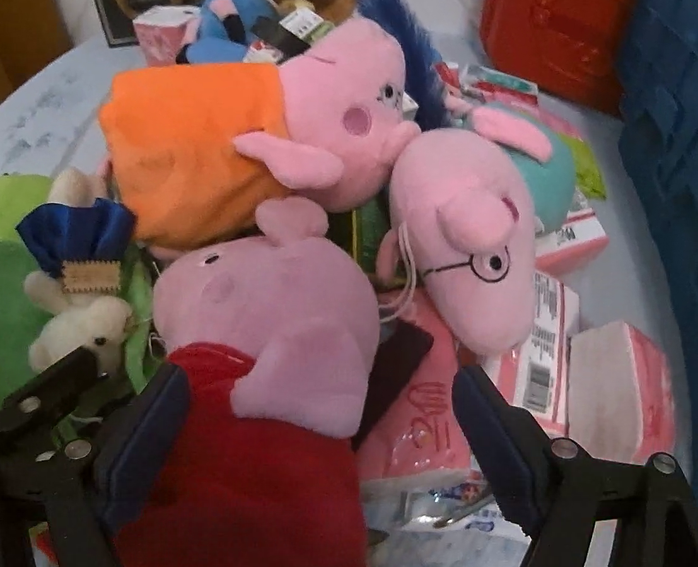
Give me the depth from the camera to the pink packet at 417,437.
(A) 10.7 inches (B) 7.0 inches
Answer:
B
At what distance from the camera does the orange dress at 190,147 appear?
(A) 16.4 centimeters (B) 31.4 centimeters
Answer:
A
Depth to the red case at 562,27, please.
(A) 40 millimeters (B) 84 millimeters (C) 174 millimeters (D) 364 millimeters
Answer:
D
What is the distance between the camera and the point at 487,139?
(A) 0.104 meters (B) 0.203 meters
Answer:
B
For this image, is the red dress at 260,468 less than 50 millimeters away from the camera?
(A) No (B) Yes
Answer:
A
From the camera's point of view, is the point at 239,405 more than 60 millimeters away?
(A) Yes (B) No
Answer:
A
